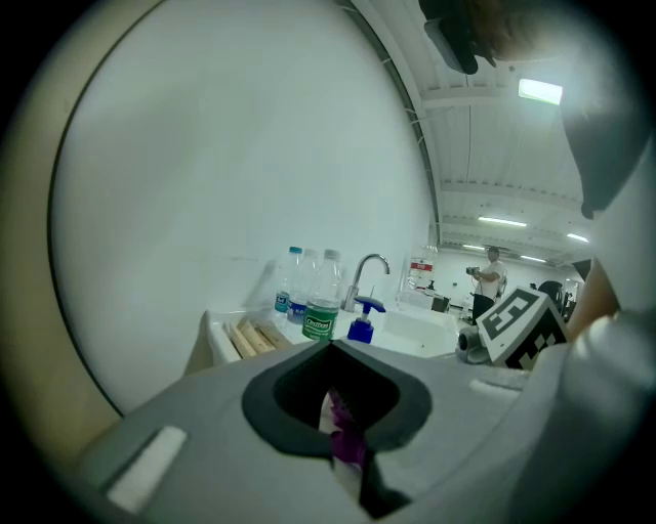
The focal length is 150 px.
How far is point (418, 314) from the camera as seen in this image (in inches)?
30.35

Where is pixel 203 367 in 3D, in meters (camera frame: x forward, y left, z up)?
(0.273, 0.309, -0.260)

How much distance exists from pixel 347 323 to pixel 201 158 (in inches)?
24.41

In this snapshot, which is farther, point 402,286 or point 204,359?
point 402,286

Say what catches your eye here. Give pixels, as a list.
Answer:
- person [492,277]

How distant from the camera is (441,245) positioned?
14.336 ft

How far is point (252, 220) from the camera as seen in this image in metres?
0.338

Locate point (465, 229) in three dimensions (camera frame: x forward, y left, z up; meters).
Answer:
(3.486, -3.855, 0.931)

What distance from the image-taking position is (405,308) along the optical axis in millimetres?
865

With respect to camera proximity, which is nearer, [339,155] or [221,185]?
[221,185]

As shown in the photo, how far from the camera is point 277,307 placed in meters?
0.359

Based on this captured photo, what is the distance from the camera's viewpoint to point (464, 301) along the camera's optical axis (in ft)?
12.746

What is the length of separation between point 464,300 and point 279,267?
573.7 centimetres

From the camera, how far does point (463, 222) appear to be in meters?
3.172

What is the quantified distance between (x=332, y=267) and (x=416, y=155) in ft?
6.731

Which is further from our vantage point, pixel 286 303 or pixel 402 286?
pixel 402 286

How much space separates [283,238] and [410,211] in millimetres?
1454

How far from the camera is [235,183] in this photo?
289mm
